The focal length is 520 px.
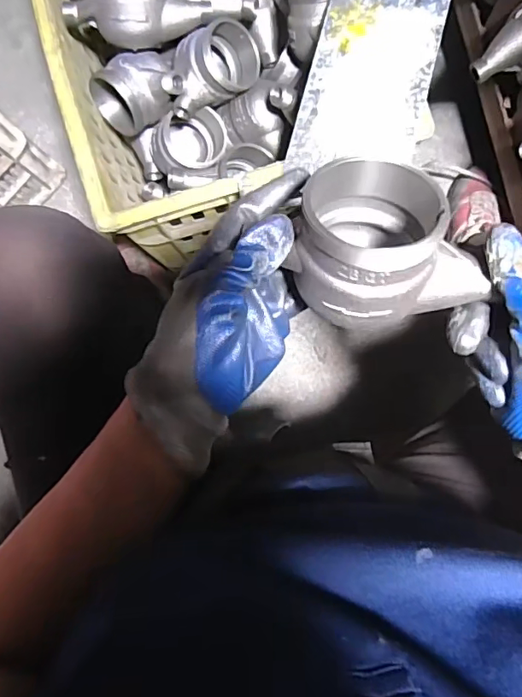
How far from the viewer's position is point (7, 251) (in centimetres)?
36.2

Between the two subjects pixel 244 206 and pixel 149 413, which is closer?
pixel 149 413

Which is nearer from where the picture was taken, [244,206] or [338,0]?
[244,206]

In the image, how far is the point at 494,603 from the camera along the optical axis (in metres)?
0.21

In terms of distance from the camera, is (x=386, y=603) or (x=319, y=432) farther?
(x=319, y=432)

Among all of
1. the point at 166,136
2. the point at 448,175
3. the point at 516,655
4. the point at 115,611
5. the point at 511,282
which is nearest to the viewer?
the point at 516,655

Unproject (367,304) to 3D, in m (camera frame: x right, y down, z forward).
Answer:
(0.059, -0.025, 0.283)

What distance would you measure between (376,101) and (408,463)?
34.8 cm

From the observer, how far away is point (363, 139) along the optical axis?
493mm

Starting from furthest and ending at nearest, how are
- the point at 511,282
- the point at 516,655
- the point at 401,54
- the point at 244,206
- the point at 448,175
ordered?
the point at 448,175
the point at 401,54
the point at 244,206
the point at 511,282
the point at 516,655

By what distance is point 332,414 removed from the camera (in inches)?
31.27

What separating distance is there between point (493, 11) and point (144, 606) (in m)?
0.76

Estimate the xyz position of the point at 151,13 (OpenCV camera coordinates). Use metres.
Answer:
(-0.117, -0.357, 0.523)

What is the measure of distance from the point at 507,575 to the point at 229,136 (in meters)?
0.56

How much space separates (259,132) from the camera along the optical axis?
613mm

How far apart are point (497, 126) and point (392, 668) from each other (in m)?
0.69

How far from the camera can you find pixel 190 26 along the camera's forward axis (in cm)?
54.8

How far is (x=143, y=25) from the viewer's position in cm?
52.7

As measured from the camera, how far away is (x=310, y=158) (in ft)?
1.61

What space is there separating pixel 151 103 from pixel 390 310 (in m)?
0.45

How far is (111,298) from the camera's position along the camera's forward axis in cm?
39.2

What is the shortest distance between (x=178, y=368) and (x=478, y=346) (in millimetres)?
178

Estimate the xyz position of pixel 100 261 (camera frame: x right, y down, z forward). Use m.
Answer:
(-0.121, -0.067, 0.389)
